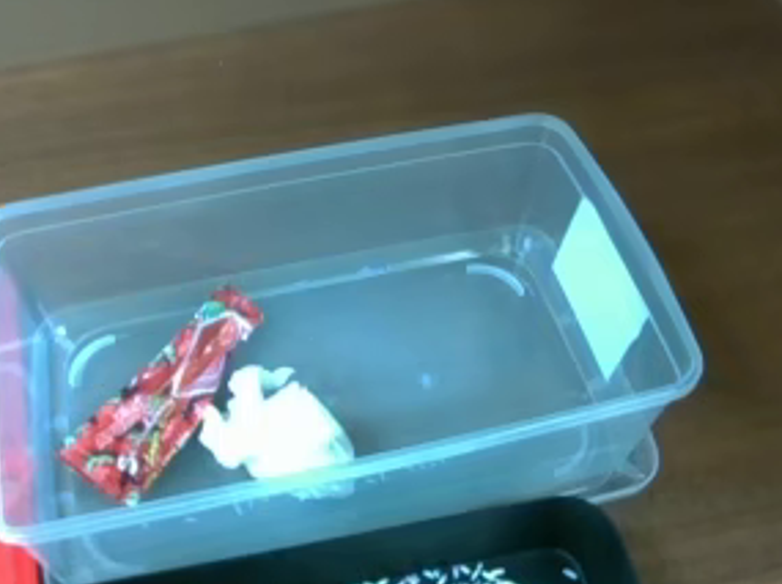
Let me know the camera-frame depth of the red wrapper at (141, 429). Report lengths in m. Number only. 0.463
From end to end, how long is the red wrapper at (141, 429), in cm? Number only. 13.0
